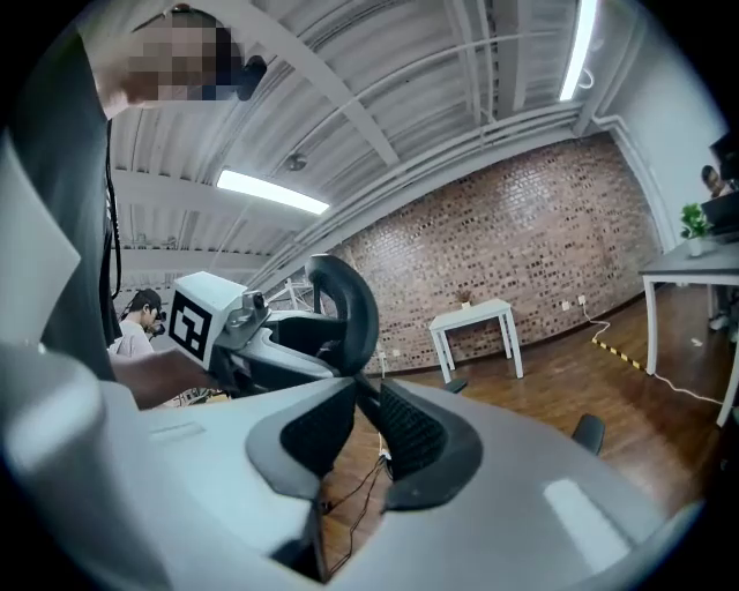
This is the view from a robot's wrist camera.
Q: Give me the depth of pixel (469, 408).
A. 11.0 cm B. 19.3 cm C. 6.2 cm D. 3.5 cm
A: C
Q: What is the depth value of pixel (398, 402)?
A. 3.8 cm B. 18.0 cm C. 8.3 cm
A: C
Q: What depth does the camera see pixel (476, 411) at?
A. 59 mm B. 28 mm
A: A
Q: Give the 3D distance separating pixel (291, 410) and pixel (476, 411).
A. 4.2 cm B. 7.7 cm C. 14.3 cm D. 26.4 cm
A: B
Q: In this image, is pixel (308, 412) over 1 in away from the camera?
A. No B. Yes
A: B
